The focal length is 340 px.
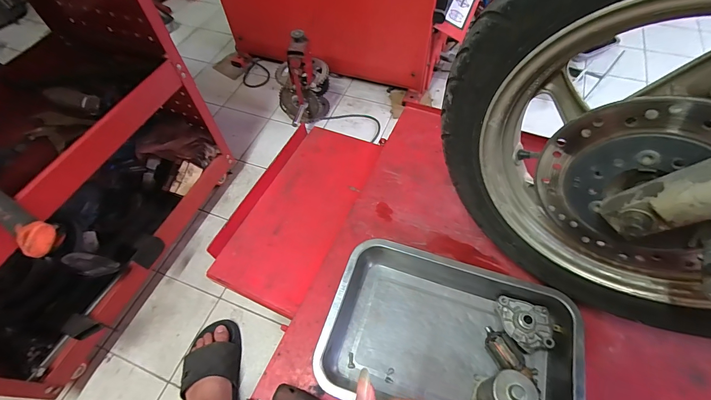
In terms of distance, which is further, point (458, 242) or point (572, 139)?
point (458, 242)

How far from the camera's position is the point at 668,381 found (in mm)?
427

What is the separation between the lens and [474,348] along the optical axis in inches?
18.03

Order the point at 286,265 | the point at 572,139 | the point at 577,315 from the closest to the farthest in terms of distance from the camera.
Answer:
the point at 572,139 < the point at 577,315 < the point at 286,265

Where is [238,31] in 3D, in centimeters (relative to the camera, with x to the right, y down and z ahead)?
(-44.1, -63.4, 127.8)

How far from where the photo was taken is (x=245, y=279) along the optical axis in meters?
0.539

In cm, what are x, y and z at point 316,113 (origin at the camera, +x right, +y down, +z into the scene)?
(-13.1, -29.1, 113.9)

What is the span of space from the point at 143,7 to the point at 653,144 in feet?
2.604

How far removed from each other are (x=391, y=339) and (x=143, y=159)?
0.778 metres

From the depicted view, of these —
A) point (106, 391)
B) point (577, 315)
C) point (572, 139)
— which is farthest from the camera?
point (106, 391)

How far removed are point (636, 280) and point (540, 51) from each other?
29.2 cm

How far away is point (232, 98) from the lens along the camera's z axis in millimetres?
1262

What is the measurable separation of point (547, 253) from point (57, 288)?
0.967 metres

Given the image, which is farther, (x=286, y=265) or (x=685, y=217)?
(x=286, y=265)

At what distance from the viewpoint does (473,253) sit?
0.537 metres

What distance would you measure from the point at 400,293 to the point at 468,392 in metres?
0.149

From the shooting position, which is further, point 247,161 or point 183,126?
point 247,161

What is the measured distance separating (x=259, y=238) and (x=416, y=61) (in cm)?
79.1

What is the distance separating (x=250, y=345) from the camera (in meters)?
0.802

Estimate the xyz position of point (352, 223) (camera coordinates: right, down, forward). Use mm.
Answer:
(-6, 39, 572)

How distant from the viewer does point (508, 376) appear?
15.05 inches

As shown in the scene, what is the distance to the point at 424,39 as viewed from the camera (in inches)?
39.73

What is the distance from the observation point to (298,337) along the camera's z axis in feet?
1.558
